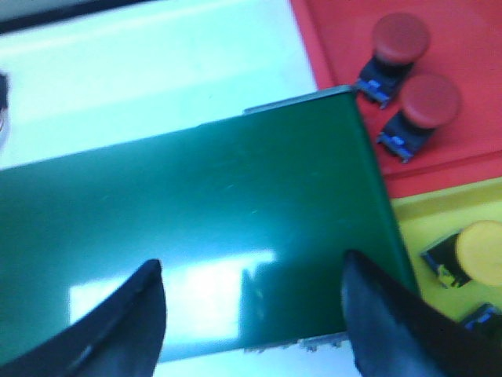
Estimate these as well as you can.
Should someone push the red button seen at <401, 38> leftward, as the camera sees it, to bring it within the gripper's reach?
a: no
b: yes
b
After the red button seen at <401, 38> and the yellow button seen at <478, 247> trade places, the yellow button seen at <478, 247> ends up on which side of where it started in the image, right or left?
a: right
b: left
b
